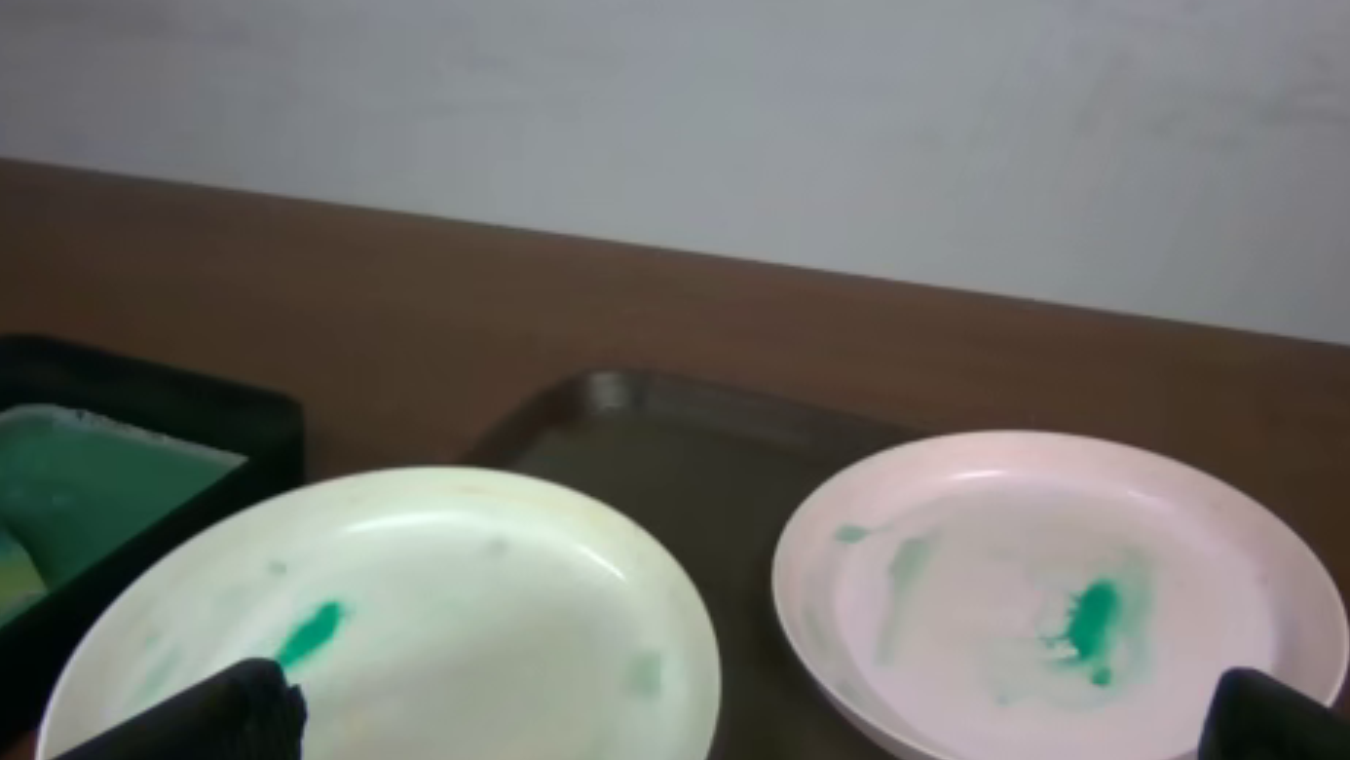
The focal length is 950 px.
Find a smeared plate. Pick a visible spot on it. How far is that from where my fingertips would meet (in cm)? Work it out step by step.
Where the fingertips would meet: pixel (743, 713), depth ≈ 9.5 cm
Smeared plate: pixel (477, 618), depth ≈ 33.0 cm
Ahead = object depth - fingertip depth = 33.0 - 9.5 = 23.5 cm
Right of the fingertips ≈ -9.3 cm
Down from the fingertips ≈ 5.4 cm
Total distance = sqrt(ahead^2 + right^2 + down^2) = sqrt(23.5^2 + (-9.3)^2 + 5.4^2) = 25.8 cm
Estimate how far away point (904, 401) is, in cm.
50.1
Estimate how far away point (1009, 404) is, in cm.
50.1
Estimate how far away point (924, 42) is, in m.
0.567
